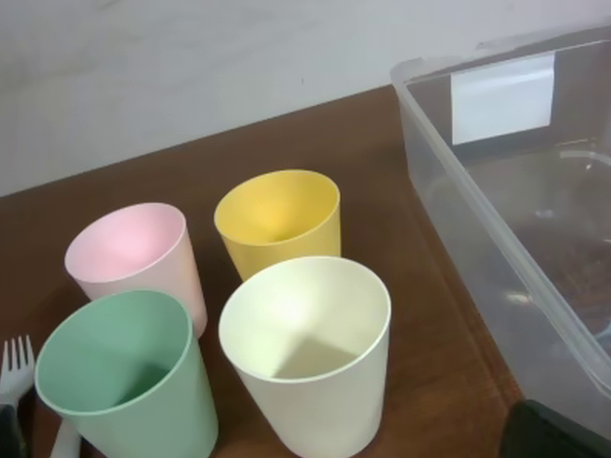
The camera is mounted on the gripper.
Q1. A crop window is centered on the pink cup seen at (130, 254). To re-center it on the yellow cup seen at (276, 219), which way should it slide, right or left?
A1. right

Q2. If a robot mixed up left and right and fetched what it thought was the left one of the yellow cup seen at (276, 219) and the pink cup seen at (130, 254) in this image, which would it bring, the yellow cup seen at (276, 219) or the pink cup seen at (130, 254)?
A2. the yellow cup

